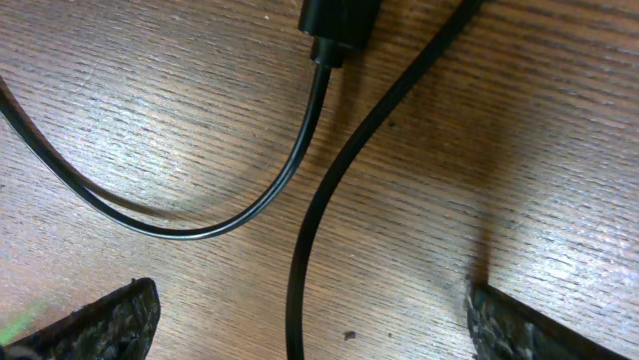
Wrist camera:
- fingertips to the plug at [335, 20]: 7.3 centimetres.
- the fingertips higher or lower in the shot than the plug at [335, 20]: Lower.
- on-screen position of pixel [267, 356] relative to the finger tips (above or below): Below.
